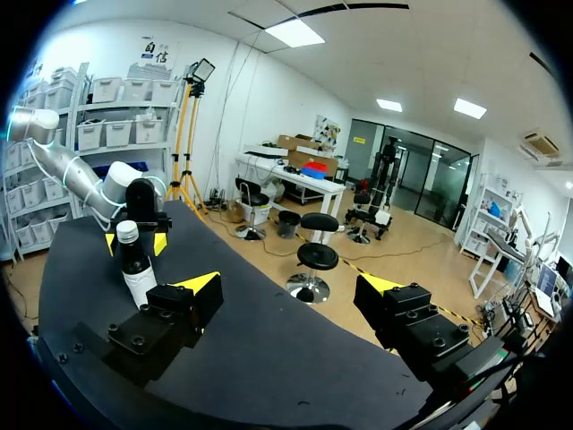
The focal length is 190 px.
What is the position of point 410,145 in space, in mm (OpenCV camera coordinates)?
(3145, -1799, 4032)

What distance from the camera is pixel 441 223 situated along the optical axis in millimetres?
3828

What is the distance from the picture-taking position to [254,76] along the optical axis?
2.284m

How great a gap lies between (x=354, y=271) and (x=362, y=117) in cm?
465.5

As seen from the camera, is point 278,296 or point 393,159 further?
point 393,159

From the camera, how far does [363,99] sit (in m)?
3.631

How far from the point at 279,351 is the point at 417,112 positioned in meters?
4.629

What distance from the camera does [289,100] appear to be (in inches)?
118.12

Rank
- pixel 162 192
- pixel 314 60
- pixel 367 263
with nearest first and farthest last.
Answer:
pixel 162 192 → pixel 367 263 → pixel 314 60

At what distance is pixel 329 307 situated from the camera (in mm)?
1314

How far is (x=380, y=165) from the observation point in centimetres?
261.1

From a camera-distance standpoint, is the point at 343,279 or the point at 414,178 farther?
the point at 414,178

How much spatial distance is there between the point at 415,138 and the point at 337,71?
2.863 meters

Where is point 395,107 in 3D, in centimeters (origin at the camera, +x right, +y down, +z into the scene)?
(234.3, -238.5, 329.8)

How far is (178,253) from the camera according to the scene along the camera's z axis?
0.484 meters

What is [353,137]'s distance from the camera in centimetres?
498.6

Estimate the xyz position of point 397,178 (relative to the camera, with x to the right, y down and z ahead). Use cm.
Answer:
(285.0, -93.6, 442.0)

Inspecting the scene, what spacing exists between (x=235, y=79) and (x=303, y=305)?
282.4 centimetres

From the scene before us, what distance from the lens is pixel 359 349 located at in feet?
0.957

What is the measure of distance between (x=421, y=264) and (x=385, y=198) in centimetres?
133.9

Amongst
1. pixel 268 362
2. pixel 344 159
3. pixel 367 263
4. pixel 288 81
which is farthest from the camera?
pixel 344 159

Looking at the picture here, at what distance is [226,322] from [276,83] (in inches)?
131.26
